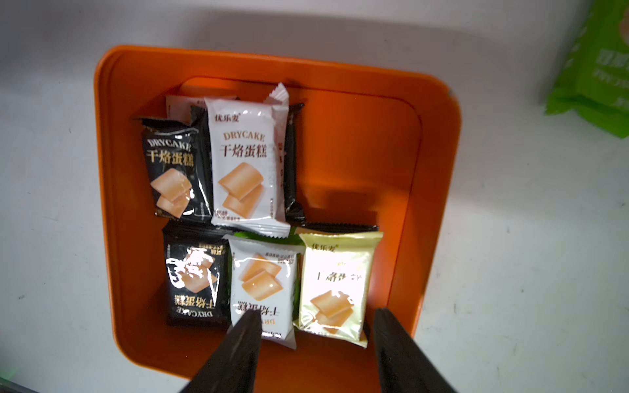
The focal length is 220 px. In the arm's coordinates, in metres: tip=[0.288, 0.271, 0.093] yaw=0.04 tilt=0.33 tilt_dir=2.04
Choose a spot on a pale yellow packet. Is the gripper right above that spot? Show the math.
Pale yellow packet: pixel (335, 286)
Going straight down, the gripper lands at: (326, 265)
Offset right in the picture: about 0.006 m
Offset up in the picture: about -0.013 m
Picture right, in the arm's axes = (cos(yaw), sin(yaw)) = (cos(0.04), sin(0.04)) = (0.999, 0.040)
Picture up, in the arm's axes = (-sin(yaw), cos(yaw)) = (-0.040, 0.999)
Move = offset right * picture right + offset up * picture up = 0.006 * (0.999, 0.040) + (-0.013) * (-0.040, 0.999) = (0.007, -0.013) m
Target = tip + move = (0.288, 0.271) + (0.007, -0.013) = (0.295, 0.258) m
Distance to move = sqrt(0.007^2 + (-0.013)^2) = 0.015 m
Lined up (within 0.02 m)? 0.015 < 0.02, so yes
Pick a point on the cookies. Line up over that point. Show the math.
Cookies: pixel (244, 163)
Going straight down, the gripper lands at: (326, 265)
Offset right in the picture: about -0.052 m
Offset up in the picture: about 0.061 m
Picture right, in the arm's axes = (cos(yaw), sin(yaw)) = (cos(0.04), sin(0.04)) = (0.999, 0.040)
Picture up, in the arm's axes = (-sin(yaw), cos(yaw)) = (-0.040, 0.999)
Move = offset right * picture right + offset up * picture up = -0.052 * (0.999, 0.040) + 0.061 * (-0.040, 0.999) = (-0.054, 0.059) m
Target = tip + move = (0.288, 0.271) + (-0.054, 0.059) = (0.234, 0.330) m
Distance to move = sqrt((-0.054)^2 + 0.059^2) = 0.080 m
Lined up before the move (within 0.02 m)? 0.080 >= 0.02, so no
